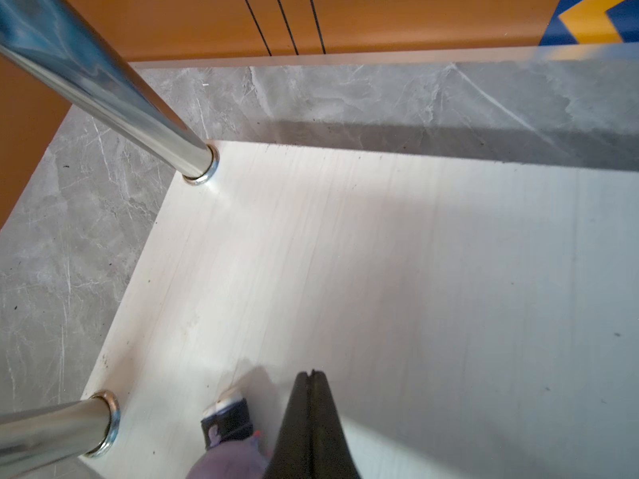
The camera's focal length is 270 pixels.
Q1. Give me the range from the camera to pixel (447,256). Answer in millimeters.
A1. 129 mm.

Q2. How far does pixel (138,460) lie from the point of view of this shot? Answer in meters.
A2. 0.14 m.

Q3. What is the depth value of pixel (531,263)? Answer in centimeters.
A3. 12 cm.

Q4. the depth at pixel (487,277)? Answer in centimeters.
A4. 12 cm.

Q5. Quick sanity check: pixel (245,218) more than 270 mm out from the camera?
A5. Nope.

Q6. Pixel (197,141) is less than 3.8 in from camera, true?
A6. Nope.

